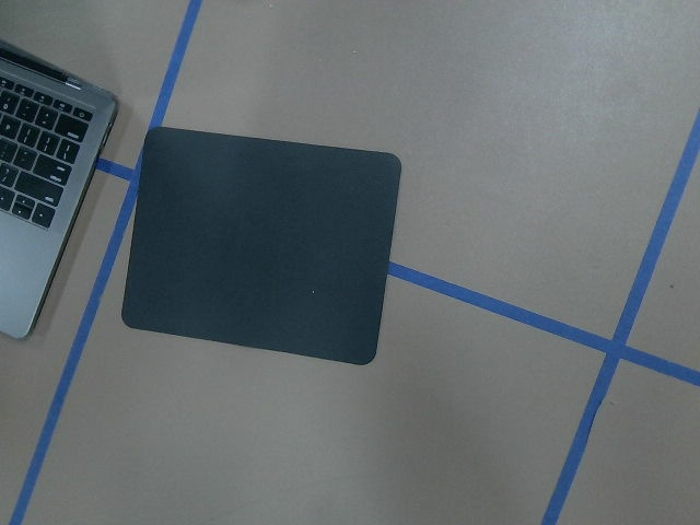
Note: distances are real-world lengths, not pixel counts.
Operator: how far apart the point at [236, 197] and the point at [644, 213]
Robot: 309 millimeters or so.
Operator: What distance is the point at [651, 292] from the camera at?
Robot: It's 369 millimeters away.
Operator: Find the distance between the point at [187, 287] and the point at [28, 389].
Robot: Around 163 millimeters.
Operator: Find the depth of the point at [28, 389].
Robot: 420 millimeters from the camera.
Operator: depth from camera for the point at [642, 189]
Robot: That's 370 millimeters.
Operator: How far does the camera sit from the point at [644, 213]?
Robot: Somewhere near 370 millimeters.
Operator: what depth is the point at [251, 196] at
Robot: It's 401 millimeters away.
